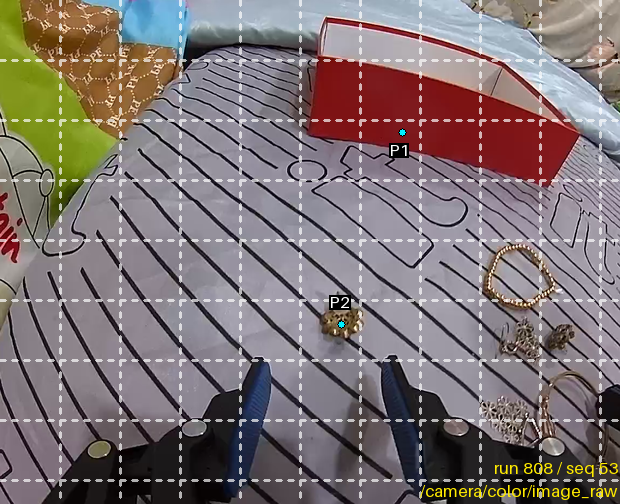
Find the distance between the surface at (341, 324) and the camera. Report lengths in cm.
14.5 cm.
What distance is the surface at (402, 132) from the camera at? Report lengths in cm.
Depth: 23.4 cm.
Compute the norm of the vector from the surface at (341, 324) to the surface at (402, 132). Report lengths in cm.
16.1 cm
